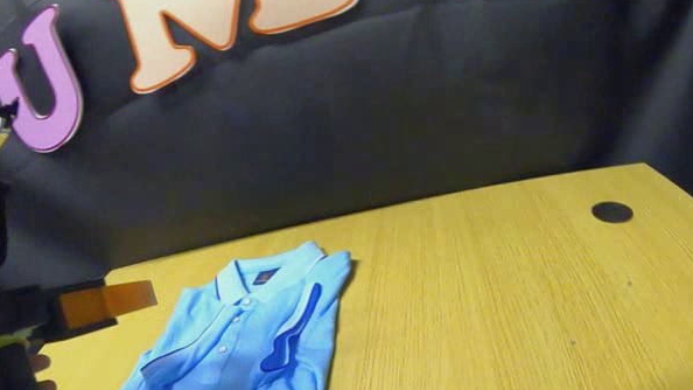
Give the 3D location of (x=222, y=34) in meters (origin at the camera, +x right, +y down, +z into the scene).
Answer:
(-0.176, -0.267, 0.468)

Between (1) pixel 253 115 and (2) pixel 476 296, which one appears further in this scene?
(1) pixel 253 115

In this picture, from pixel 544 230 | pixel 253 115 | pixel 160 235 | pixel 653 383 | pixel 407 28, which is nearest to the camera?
pixel 653 383

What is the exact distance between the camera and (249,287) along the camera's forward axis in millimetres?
484

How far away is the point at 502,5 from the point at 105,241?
830 millimetres

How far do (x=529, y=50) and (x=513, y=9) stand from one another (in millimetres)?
72

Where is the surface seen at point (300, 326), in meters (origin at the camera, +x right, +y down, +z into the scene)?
(-0.049, 0.149, 0.354)

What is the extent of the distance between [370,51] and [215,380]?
48.2 cm

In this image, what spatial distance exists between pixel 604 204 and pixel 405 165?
0.287m

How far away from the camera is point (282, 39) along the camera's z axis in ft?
1.548

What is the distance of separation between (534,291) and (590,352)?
93 millimetres

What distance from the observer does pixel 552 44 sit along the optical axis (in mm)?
436

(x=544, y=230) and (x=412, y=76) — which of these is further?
(x=412, y=76)

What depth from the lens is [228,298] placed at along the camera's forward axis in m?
0.460

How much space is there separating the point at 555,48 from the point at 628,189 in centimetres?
24.7

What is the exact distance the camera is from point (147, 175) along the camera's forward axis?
0.582 meters

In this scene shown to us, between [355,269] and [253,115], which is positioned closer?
[355,269]

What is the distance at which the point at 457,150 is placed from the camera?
524 millimetres

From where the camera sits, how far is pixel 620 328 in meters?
0.224

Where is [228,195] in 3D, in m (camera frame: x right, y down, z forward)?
(-0.193, -0.004, 0.592)

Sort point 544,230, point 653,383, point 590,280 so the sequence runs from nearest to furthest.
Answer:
point 653,383 < point 590,280 < point 544,230

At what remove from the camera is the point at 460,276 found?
36.3 cm

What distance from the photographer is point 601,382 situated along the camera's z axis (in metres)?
0.188
